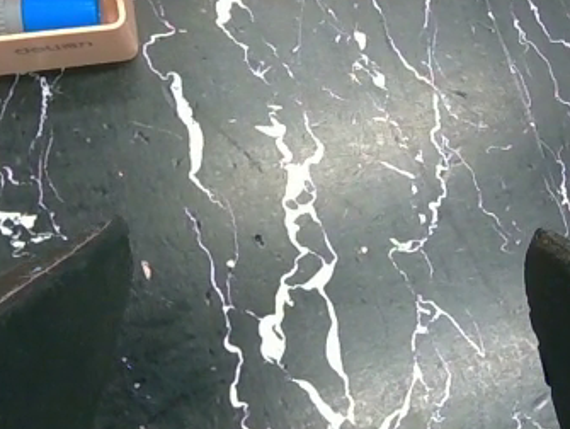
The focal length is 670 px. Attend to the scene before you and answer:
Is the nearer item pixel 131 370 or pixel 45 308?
pixel 45 308

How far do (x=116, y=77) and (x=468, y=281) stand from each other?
190 millimetres

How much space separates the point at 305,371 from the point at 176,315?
0.06 meters

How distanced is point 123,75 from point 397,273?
6.15 inches

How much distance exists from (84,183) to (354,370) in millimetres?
147

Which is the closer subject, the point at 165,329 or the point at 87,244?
the point at 87,244

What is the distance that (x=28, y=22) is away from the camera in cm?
27.9

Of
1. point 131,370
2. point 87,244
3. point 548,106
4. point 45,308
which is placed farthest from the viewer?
point 548,106

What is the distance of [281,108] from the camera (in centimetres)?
31.4

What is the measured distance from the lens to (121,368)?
0.30 m

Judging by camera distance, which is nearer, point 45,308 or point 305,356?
point 45,308

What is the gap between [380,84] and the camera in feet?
1.04

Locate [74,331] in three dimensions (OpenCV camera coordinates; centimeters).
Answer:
(-3.7, 2.0, 12.2)

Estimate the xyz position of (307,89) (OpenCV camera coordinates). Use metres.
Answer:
(0.011, -0.060, 0.315)

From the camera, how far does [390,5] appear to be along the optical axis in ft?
1.06

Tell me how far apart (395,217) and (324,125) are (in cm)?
5.5

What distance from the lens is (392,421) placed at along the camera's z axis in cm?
30.6

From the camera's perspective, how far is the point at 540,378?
0.31 metres

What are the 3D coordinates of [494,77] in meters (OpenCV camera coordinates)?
(0.104, -0.068, 0.323)

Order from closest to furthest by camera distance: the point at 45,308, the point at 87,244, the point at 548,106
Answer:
the point at 45,308
the point at 87,244
the point at 548,106

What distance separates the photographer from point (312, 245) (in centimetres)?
31.0

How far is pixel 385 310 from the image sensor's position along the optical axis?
1.016ft

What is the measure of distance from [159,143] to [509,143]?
0.552ft
